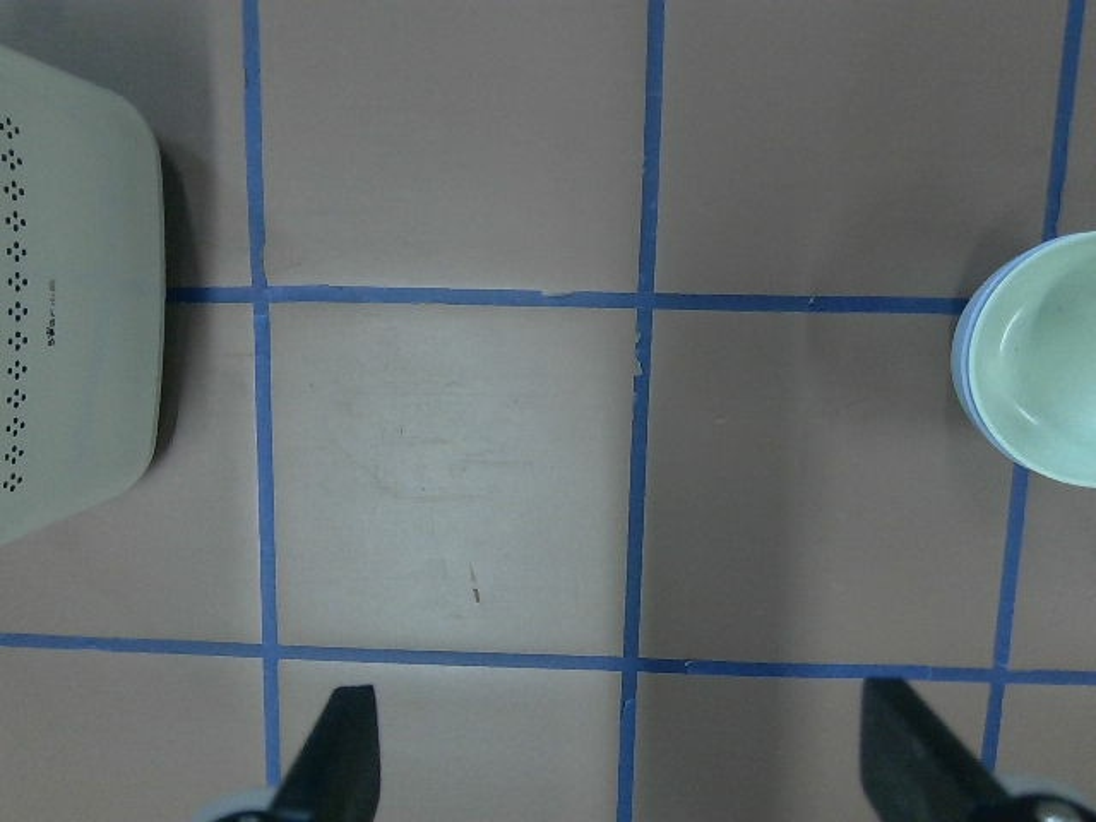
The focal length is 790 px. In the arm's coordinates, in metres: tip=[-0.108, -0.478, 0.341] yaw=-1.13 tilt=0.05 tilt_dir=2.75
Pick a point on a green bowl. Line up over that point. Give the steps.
Green bowl: at (1043, 360)
Spot straight below the gripper: (594, 426)
Error right in the image ≈ 0.273 m
Error up in the image ≈ 0.042 m
Image right, in the arm's axes = (cos(yaw), sin(yaw)) = (cos(-1.13), sin(-1.13)) = (0.427, -0.904)
Image up, in the arm's axes = (-sin(yaw), cos(yaw)) = (0.904, 0.427)
Move = error right × image right + error up × image up = 0.273 × (0.427, -0.904) + 0.042 × (0.904, 0.427) = (0.155, -0.229) m
New position = tip + move = (-0.108, -0.478) + (0.155, -0.229) = (0.047, -0.707) m
Distance to move = √(0.155² + (-0.229)²) = 0.277 m
Lined up already (within 0.02 m)? 0.277 ≥ 0.02, so no
